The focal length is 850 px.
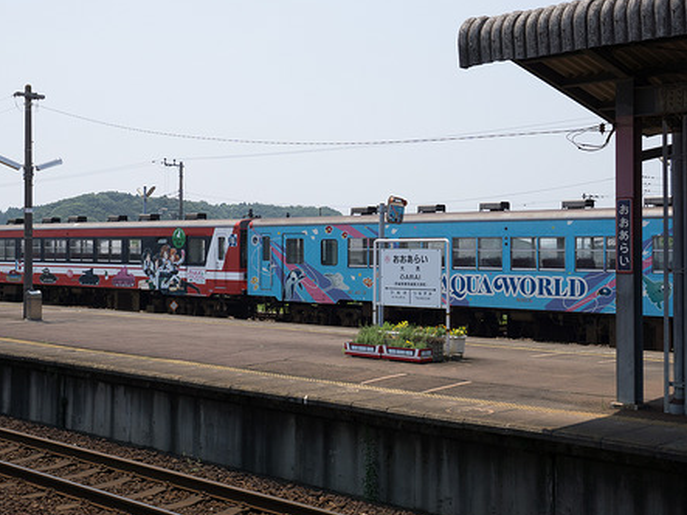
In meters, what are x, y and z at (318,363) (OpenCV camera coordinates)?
(-0.48, 2.03, 16.35)

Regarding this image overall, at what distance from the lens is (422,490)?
11.1 metres

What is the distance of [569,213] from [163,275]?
53.2 feet

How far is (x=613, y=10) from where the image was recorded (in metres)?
10.1

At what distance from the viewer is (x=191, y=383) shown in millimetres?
13612

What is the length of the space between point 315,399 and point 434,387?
241cm

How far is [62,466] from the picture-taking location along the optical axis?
43.4 feet

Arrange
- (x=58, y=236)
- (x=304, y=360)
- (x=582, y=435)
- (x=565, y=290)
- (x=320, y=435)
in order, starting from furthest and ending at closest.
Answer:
(x=58, y=236)
(x=565, y=290)
(x=304, y=360)
(x=320, y=435)
(x=582, y=435)

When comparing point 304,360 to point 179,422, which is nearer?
point 179,422

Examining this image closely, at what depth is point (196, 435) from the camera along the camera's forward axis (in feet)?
45.8

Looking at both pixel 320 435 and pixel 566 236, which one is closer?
pixel 320 435

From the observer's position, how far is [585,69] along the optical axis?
11.9 m

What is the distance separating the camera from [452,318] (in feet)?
82.8

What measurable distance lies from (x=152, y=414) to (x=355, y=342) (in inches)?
187

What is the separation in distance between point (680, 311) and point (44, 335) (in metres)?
16.1

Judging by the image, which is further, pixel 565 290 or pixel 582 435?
pixel 565 290

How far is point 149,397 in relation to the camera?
14665 mm

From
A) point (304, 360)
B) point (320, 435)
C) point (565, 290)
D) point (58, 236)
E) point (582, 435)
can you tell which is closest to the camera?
point (582, 435)

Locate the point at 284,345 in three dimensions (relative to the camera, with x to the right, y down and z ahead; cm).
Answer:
(-137, 202, 1976)

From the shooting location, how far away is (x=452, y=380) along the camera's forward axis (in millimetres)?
14295

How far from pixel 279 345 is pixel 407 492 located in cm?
879

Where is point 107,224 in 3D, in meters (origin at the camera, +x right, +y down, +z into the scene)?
(-9.81, -1.38, 35.21)

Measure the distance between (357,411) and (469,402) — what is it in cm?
160
